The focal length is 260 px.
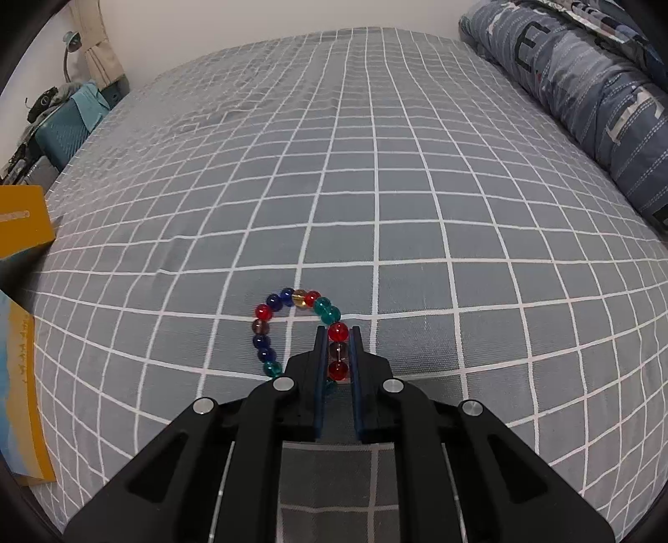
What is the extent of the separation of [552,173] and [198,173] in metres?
0.437

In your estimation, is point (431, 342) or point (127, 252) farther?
point (127, 252)

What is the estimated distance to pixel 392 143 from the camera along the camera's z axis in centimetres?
25.9

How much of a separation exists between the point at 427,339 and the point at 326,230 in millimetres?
102

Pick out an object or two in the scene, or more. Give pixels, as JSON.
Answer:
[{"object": "rolled blue patterned duvet", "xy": [584, 96]}]

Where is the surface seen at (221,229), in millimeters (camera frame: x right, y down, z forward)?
(-98, -36, 194)

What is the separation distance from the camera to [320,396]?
70mm

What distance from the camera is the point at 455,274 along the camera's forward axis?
0.156 m

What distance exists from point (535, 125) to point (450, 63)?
0.314 metres

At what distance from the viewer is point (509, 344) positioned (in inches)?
4.99

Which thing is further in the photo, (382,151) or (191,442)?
(382,151)

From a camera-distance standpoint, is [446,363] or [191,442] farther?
[446,363]

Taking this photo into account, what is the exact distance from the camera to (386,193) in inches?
8.08

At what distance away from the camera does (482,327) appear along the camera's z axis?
0.135 metres

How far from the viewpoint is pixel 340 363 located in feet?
0.372

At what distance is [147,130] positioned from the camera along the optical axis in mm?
405

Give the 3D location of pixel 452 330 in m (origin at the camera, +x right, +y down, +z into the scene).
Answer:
(0.064, 0.033, 0.136)

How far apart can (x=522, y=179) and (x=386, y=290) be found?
21.2 centimetres
